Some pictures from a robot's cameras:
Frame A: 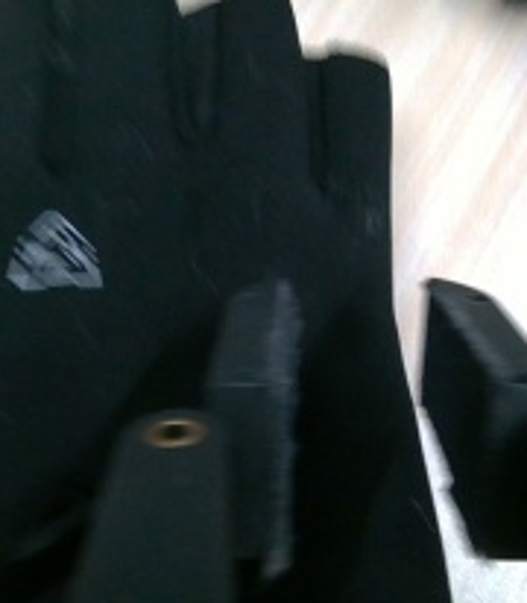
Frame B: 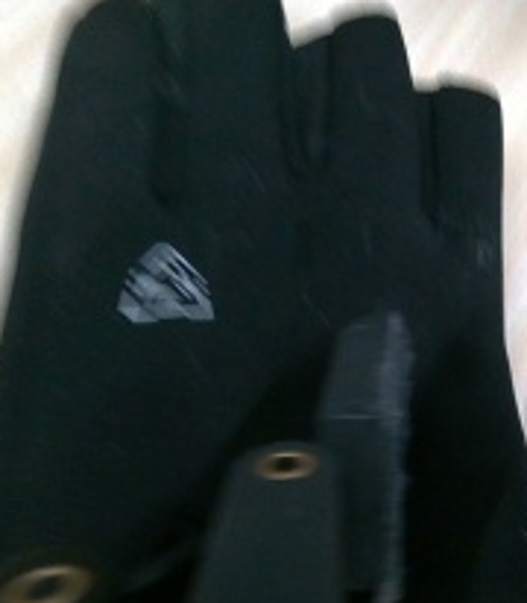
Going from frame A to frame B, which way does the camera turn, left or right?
Left.

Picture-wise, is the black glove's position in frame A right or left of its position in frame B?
Left.

